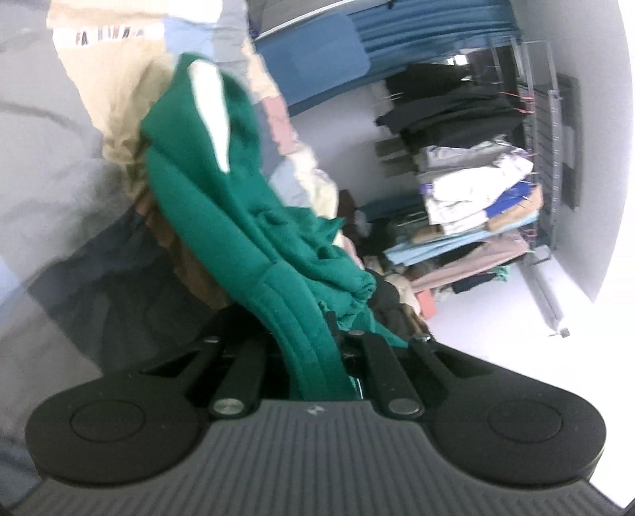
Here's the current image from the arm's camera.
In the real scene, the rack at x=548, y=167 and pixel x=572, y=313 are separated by 134 centimetres, point to point.
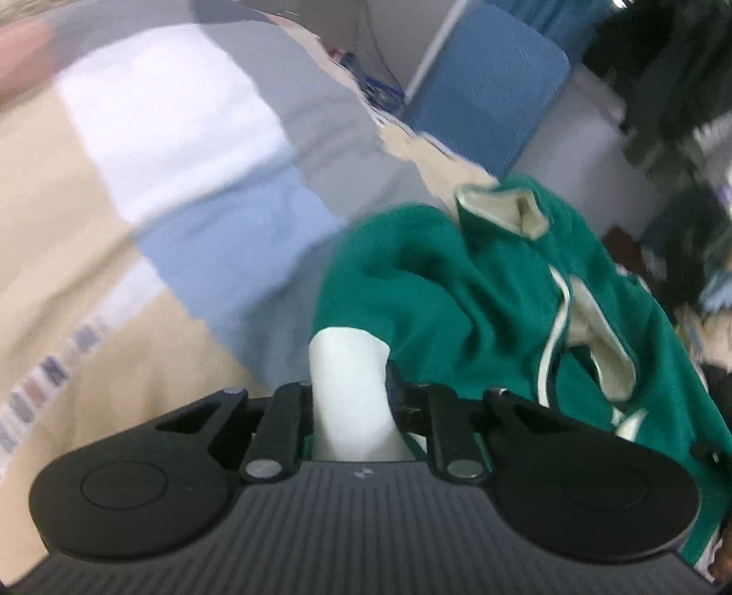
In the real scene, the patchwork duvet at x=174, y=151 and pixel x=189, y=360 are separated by 14 centimetres, point to point.
